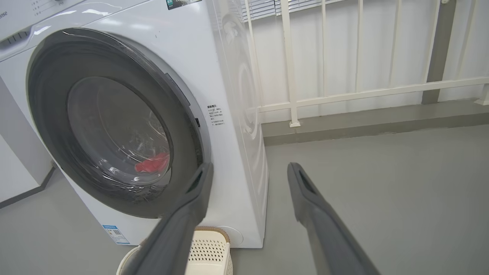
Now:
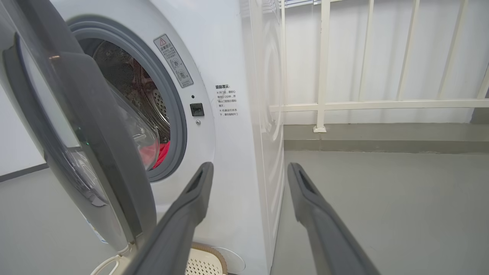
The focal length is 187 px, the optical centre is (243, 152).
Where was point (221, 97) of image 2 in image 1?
[211, 113]
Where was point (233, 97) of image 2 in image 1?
[220, 112]
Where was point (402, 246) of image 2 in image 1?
[365, 209]
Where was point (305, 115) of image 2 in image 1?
[281, 113]
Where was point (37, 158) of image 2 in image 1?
[30, 183]
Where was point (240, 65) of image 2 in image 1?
[222, 91]
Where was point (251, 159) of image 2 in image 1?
[237, 154]
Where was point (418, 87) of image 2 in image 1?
[373, 78]
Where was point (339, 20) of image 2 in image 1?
[300, 26]
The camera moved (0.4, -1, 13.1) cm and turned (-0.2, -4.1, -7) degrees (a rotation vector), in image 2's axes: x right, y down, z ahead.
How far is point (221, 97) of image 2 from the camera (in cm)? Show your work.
In image 1: (211, 113)
Lens distortion: small
Without the rotation = (211, 113) rotated by (0.2, 4.1, 7) degrees = (230, 110)
Parallax in y = 110 − 97 = 13 px
Pixels from centre = 110 − 152 = -42 px
Depth = (focal length × move down − pixels from centre × move ahead) ÷ parallax = (187 × (-1) − (-42) × 13.1) ÷ 13 = (-187 − (-550.2)) ÷ 13 = 363.2 ÷ 13 = 27.9 cm
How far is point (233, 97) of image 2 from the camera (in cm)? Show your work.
In image 1: (220, 112)
Lens distortion: small
Without the rotation = (220, 112) rotated by (0.2, 4.1, 7) degrees = (238, 110)
Parallax in y = 110 − 97 = 13 px
Pixels from centre = 110 − 152 = -42 px
Depth = (focal length × move down − pixels from centre × move ahead) ÷ parallax = (187 × (-1) − (-42) × 13.1) ÷ 13 = (-187 − (-550.2)) ÷ 13 = 363.2 ÷ 13 = 27.9 cm
